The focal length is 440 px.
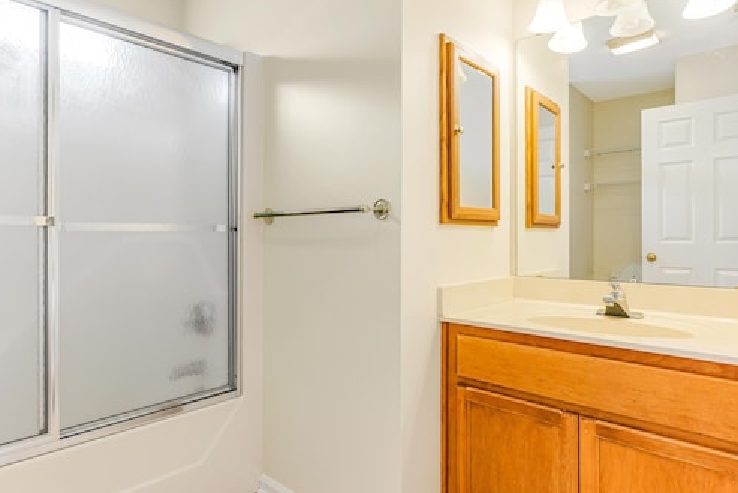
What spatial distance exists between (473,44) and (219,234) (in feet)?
4.29

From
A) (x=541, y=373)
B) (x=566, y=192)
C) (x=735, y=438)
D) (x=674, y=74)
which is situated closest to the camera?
(x=735, y=438)

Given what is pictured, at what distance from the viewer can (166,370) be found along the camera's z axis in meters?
1.75

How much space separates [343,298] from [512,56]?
4.35 feet

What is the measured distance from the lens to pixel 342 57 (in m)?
1.62

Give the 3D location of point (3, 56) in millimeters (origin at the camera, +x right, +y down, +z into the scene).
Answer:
(-1116, -581, 1343)

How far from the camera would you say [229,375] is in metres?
1.92

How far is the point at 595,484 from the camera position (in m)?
1.28

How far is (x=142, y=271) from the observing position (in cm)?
168

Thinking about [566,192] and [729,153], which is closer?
[729,153]

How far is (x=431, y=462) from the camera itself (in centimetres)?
158

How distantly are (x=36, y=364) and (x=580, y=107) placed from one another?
223 cm

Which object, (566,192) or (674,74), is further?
(566,192)

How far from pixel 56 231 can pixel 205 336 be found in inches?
27.0

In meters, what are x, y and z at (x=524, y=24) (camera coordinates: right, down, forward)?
(0.69, -0.98, 1.95)

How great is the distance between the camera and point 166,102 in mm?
1738

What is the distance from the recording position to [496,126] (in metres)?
1.85

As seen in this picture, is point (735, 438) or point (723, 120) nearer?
point (735, 438)

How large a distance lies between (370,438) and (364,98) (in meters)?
1.18

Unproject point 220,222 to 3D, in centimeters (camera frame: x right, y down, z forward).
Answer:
(-64, -10, 191)

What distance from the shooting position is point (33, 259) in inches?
55.8

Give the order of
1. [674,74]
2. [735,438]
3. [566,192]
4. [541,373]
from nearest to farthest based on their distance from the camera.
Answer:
[735,438], [541,373], [674,74], [566,192]

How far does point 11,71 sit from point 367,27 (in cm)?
113
